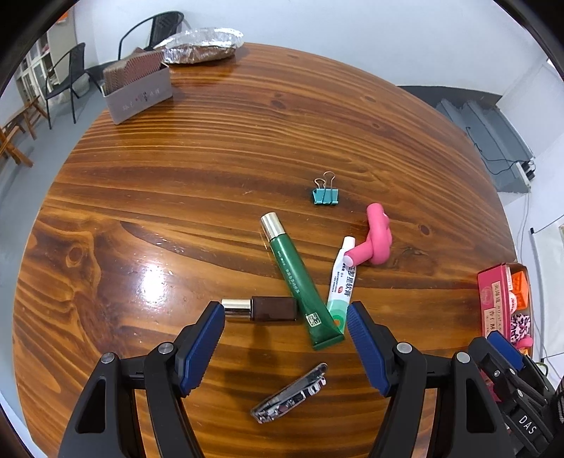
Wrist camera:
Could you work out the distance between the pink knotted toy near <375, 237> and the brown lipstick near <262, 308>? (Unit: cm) The distance is about 11.6 cm.
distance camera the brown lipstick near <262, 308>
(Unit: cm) 15.8 cm from the camera.
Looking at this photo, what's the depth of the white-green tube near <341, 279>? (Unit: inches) About 7.5 in from the camera.
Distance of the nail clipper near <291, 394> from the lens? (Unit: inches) It's about 5.7 in away.
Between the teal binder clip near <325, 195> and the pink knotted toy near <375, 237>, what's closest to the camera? The pink knotted toy is closer.
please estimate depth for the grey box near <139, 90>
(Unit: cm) Maybe 19.7 cm.
